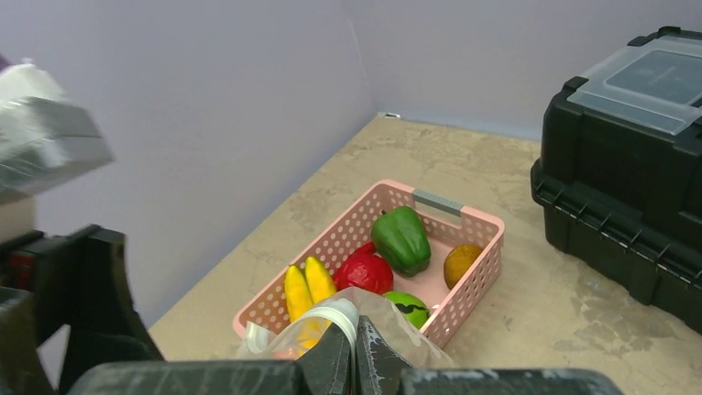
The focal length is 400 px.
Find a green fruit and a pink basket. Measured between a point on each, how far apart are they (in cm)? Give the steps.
Green fruit: pixel (412, 306), depth ~ 43.5 cm
Pink basket: pixel (479, 228), depth ~ 49.2 cm
Gap across the image ~ 12.4 cm
Depth gap = 49.2 - 43.5 = 5.7 cm
Total distance = sqrt(gap across the image**2 + depth gap**2) = sqrt(12.4**2 + 5.7**2) = 13.6 cm
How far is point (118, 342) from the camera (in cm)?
20.1
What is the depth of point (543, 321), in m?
0.456
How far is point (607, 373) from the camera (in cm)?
39.7
